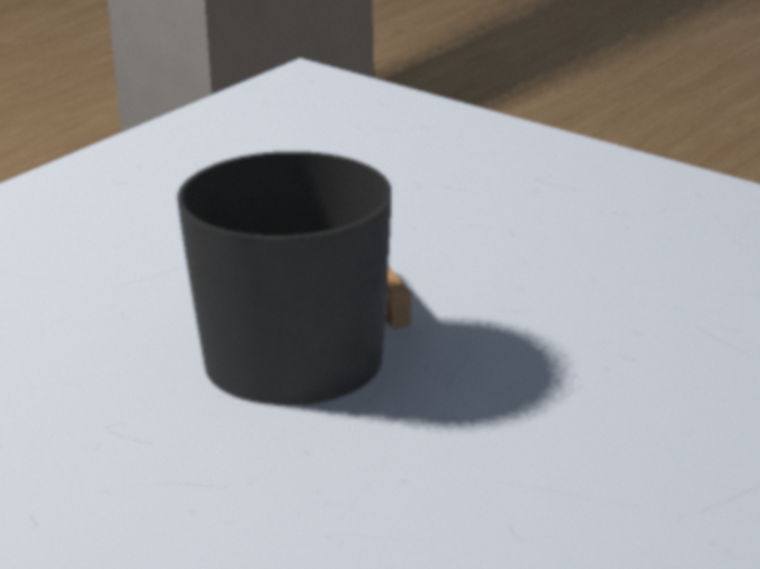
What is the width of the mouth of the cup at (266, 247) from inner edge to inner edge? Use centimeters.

8.8

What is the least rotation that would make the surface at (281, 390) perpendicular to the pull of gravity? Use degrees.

85

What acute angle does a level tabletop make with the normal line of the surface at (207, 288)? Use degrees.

4

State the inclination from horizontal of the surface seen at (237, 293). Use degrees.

86

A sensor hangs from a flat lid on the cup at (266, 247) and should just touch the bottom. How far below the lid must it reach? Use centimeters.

8.0

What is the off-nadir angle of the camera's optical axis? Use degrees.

63

